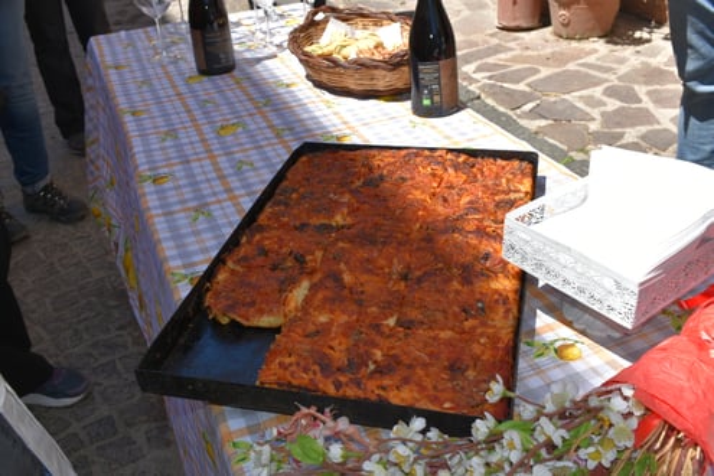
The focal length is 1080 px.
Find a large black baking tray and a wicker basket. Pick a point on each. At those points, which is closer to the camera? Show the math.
Large black baking tray: at (245, 348), depth ~ 151.9 cm
Wicker basket: at (355, 67), depth ~ 209.1 cm
Compare the depths: 151.9 < 209.1
Closer: large black baking tray
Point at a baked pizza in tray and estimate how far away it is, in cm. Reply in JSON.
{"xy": [384, 277], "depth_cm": 154.6}
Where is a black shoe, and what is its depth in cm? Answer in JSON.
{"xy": [59, 390], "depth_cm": 233.5}
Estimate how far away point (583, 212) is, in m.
1.53
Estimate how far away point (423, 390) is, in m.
1.37
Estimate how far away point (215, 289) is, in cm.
156.1
